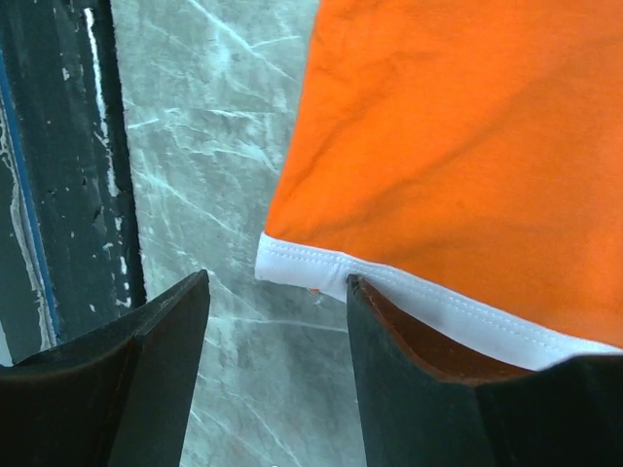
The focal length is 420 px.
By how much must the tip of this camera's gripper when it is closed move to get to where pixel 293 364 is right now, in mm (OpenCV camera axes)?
(5, 37, 30)

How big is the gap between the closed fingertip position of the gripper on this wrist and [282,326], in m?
0.03

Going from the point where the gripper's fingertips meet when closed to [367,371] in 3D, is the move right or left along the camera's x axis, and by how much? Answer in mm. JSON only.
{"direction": "right", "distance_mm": 27}

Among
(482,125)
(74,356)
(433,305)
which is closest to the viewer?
(74,356)

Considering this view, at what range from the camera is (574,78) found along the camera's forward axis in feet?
0.34

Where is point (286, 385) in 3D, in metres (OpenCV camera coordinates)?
(-0.011, 0.066, 0.184)

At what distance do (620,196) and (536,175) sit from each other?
1.9 cm

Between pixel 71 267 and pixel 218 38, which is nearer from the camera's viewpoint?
pixel 218 38

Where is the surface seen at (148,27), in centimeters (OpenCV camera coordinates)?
(-6.1, -7.7, 15.4)

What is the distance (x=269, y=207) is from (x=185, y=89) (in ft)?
0.18

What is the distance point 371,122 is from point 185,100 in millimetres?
75

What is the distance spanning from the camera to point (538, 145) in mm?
112

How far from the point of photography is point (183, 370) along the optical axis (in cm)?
11.3

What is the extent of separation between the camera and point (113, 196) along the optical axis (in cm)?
18.8

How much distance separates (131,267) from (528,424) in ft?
0.63

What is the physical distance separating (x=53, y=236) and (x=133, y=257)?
53 millimetres

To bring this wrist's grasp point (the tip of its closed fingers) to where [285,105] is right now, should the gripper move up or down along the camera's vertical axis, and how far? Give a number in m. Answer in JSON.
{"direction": "up", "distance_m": 0.061}

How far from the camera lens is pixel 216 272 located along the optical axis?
17.9 centimetres

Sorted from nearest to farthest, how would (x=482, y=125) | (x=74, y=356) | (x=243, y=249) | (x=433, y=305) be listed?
(x=74, y=356)
(x=482, y=125)
(x=433, y=305)
(x=243, y=249)

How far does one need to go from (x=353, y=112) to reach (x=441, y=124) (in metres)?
0.03

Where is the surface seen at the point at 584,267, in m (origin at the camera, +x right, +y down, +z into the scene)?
(0.073, 0.009, 0.116)

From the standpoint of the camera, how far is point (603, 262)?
113 mm

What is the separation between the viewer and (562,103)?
107 millimetres

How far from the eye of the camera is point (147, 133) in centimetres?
17.0

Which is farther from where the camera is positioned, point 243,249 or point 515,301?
point 243,249

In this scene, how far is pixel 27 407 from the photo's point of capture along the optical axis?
0.155 ft

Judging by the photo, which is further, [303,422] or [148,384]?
[303,422]
